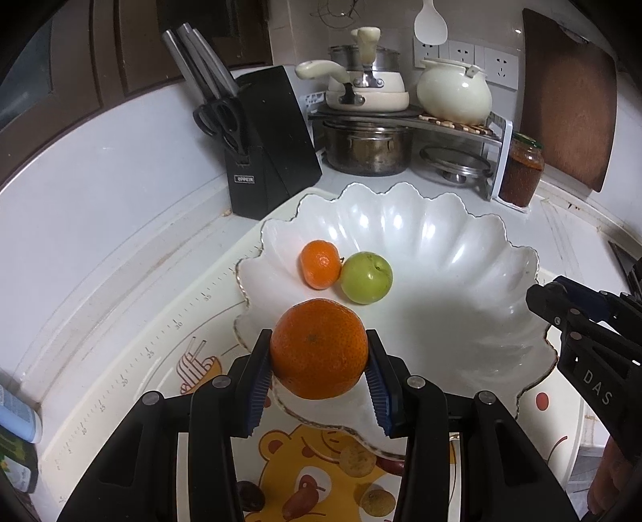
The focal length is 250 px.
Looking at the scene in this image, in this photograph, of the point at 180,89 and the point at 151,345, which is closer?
the point at 151,345

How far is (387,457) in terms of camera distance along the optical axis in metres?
0.09

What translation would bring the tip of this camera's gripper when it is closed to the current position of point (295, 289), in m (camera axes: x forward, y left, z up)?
(0.111, 0.022, 0.018)

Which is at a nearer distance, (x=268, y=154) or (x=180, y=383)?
(x=180, y=383)

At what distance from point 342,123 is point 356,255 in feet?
1.12

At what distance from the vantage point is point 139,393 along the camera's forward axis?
184 mm

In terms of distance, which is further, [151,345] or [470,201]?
[470,201]

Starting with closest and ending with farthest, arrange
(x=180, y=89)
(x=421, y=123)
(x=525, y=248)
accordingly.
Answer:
(x=525, y=248) → (x=180, y=89) → (x=421, y=123)

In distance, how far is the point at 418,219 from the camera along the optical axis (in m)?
0.28

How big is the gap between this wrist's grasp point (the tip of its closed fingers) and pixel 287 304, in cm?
10.0

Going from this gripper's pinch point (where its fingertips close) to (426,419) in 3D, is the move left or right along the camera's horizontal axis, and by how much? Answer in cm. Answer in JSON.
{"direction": "right", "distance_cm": 3.1}

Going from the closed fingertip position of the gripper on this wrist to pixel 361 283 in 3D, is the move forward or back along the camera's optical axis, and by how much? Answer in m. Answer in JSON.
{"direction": "forward", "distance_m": 0.082}

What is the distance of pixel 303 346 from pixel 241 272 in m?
0.12

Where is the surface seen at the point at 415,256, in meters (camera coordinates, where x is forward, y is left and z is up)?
(0.278, -0.117, 0.020)

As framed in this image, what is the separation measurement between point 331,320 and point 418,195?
0.24 meters

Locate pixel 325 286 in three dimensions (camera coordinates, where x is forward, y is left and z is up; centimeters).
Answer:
(24.4, -0.7, -1.4)

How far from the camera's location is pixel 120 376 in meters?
0.20

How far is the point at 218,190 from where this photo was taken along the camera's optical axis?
15.18 inches

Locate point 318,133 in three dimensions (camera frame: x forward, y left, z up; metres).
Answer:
(0.492, -0.001, 0.312)

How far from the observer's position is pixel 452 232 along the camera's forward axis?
26.5cm

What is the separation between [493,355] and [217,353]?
0.855ft

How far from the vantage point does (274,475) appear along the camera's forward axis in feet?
0.45

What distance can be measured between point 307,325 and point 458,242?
0.799 feet

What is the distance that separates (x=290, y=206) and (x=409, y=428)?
1.167ft

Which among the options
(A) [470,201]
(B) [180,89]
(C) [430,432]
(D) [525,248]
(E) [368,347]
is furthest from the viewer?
(A) [470,201]

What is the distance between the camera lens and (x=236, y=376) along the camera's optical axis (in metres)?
0.08

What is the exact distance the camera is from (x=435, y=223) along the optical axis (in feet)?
0.90
